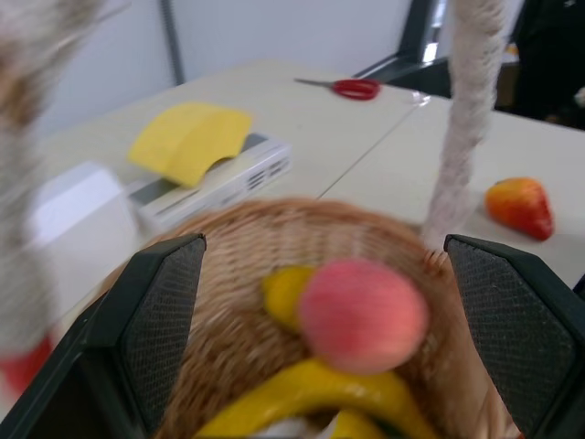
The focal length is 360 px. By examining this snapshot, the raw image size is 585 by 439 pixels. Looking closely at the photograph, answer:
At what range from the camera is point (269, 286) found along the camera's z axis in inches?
9.96

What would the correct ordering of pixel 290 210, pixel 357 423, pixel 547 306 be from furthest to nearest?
pixel 290 210 → pixel 357 423 → pixel 547 306

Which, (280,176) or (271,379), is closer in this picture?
(271,379)

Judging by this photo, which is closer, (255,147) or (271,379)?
(271,379)

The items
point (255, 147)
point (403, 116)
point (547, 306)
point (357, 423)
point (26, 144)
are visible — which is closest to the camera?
point (547, 306)

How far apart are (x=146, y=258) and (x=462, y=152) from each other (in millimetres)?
149

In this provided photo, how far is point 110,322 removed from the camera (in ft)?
0.199

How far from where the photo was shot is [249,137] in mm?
461

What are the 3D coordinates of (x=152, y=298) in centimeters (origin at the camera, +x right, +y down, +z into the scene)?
(-2.6, 1.5, 6.8)

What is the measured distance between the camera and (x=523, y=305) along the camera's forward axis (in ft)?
0.229

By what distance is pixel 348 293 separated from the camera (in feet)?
0.674

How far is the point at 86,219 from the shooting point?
292mm

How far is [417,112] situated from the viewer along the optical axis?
0.606 meters

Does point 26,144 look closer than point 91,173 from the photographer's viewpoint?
Yes

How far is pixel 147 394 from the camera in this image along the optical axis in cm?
6.5

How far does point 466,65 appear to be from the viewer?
0.462 feet

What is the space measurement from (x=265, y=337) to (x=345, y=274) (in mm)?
81

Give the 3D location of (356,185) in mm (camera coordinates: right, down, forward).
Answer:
(78, -43, 435)

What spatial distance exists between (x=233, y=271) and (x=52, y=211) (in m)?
0.149

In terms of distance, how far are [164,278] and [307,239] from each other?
0.194m

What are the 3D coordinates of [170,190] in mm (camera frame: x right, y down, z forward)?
(-128, -31, 379)

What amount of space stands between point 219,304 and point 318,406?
0.353 ft

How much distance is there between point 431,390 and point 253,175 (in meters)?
0.291
